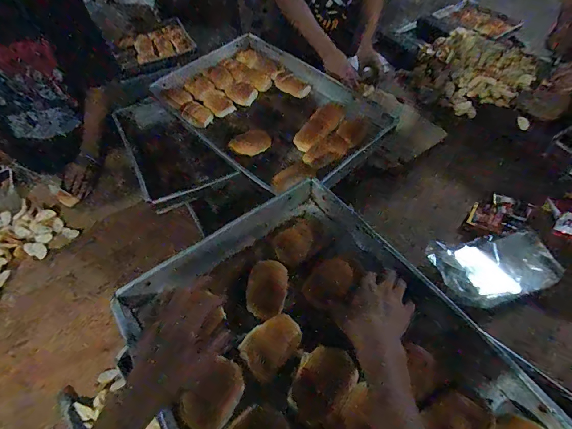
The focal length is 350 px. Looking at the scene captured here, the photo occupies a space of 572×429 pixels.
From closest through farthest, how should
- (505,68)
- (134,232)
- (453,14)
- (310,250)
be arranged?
(310,250), (134,232), (505,68), (453,14)

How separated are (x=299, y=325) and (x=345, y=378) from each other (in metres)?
0.096

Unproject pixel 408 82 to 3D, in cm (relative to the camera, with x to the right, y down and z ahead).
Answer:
(39.5, -42.4, 113.4)

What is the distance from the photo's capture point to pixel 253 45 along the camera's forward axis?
106.0cm

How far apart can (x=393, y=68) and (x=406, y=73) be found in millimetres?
48

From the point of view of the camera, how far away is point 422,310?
1.628ft

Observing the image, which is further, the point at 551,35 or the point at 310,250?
the point at 551,35

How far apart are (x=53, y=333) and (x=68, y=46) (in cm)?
74.8

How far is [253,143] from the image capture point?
89.6 centimetres

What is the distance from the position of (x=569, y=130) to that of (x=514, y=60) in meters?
0.304

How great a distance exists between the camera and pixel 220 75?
1035 millimetres

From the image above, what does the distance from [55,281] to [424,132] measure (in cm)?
104.7

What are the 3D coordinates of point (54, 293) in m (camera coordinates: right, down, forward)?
(-0.550, 0.189, 0.836)

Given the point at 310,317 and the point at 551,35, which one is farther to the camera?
the point at 551,35

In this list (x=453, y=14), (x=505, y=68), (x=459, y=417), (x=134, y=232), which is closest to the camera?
(x=459, y=417)

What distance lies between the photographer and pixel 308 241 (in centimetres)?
61.1

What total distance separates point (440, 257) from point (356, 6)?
843 millimetres

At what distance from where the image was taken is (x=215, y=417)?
47.6 cm

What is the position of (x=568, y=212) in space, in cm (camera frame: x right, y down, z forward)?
(65.1, -0.6, 81.2)

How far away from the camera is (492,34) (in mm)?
1167

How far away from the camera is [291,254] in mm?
602

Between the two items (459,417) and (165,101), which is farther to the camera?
(165,101)

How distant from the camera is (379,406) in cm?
47.9
